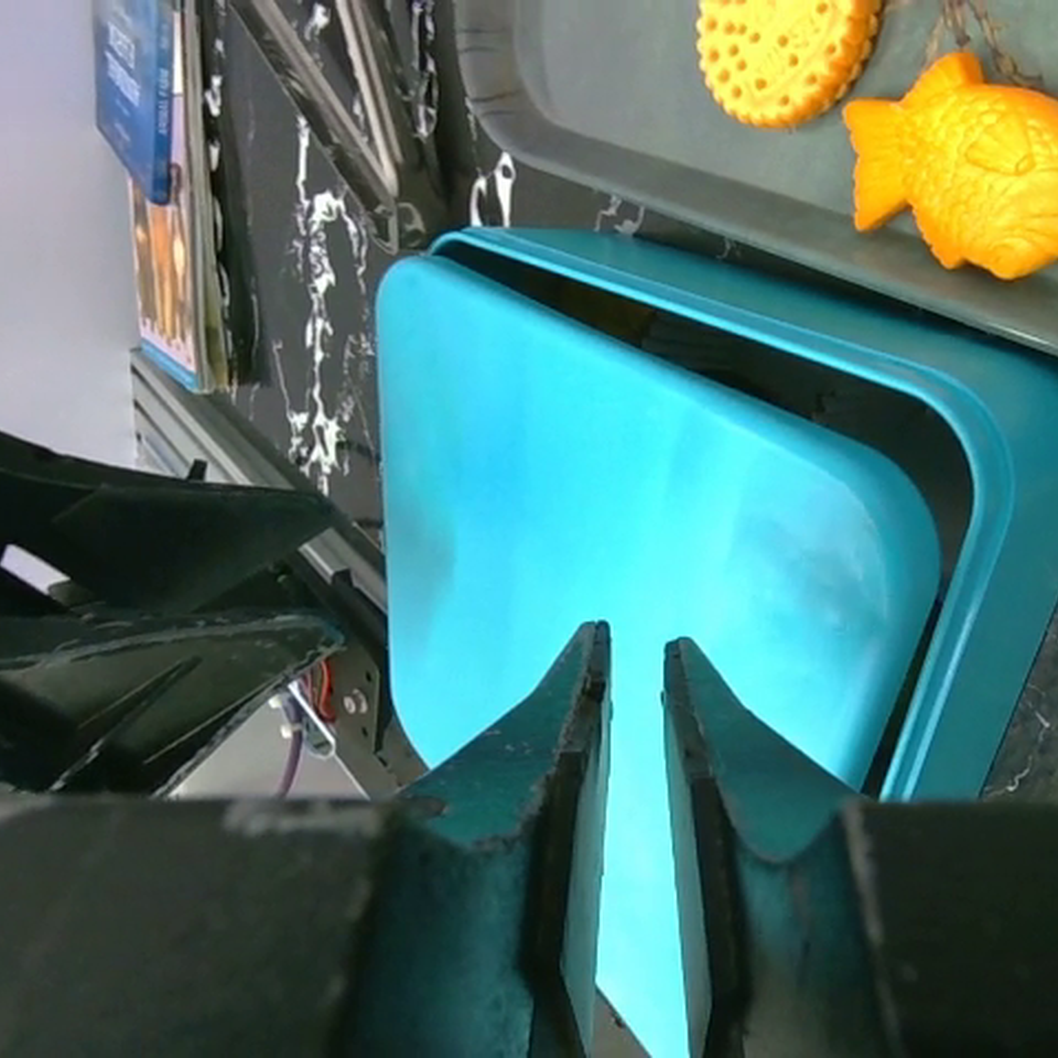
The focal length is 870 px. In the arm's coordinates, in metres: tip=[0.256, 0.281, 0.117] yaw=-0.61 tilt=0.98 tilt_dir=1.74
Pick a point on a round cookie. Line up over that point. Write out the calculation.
Round cookie: at (790, 58)
Going straight down, the gripper lands at: (758, 606)
Gap right in the picture ≈ -0.033 m, ignoring height (the point only appears right of the landing spot because of the viewpoint)
Gap up in the picture ≈ 0.115 m
Picture right, in the arm's axes = (cos(yaw), sin(yaw)) = (cos(-0.61), sin(-0.61)) = (0.820, -0.573)
Picture up, in the arm's axes = (-sin(yaw), cos(yaw)) = (0.573, 0.820)
Move = gap right × picture right + gap up × picture up = -0.033 × (0.820, -0.573) + 0.115 × (0.573, 0.820) = (0.039, 0.113) m
Goal = tip + move = (0.256, 0.281) + (0.039, 0.113) = (0.295, 0.394) m
Distance to move = √(0.039² + 0.113²) = 0.120 m
Lined up to begin with (within 0.02 m)? 0.120 ≥ 0.02, so no
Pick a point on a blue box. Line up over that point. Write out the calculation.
Blue box: at (1032, 549)
Going straight down, the gripper lands at: (758, 606)
Gap right in the picture ≈ 0.041 m
Gap up in the picture ≈ 0.013 m
Picture right, in the arm's axes = (cos(yaw), sin(yaw)) = (cos(-0.61), sin(-0.61)) = (0.820, -0.573)
Picture up, in the arm's axes = (-sin(yaw), cos(yaw)) = (0.573, 0.820)
Move = gap right × picture right + gap up × picture up = 0.041 × (0.820, -0.573) + 0.013 × (0.573, 0.820) = (0.041, -0.013) m
Goal = tip + move = (0.256, 0.281) + (0.041, -0.013) = (0.297, 0.268) m
Distance to move = √(0.041² + (-0.013)²) = 0.043 m
Lined up to begin with (within 0.02 m)? 0.043 ≥ 0.02, so no
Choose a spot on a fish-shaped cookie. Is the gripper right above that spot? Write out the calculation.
Fish-shaped cookie: at (977, 166)
Going straight down, the gripper lands at: (758, 606)
Gap right in the picture ≈ 0.018 m
Gap up in the picture ≈ 0.084 m
Picture right, in the arm's axes = (cos(yaw), sin(yaw)) = (cos(-0.61), sin(-0.61)) = (0.820, -0.573)
Picture up, in the arm's axes = (-sin(yaw), cos(yaw)) = (0.573, 0.820)
Move = gap right × picture right + gap up × picture up = 0.018 × (0.820, -0.573) + 0.084 × (0.573, 0.820) = (0.063, 0.059) m
Goal = tip + move = (0.256, 0.281) + (0.063, 0.059) = (0.319, 0.340) m
Distance to move = √(0.063² + 0.059²) = 0.086 m
Lined up (within 0.02 m)? 0.086 ≥ 0.02, so no
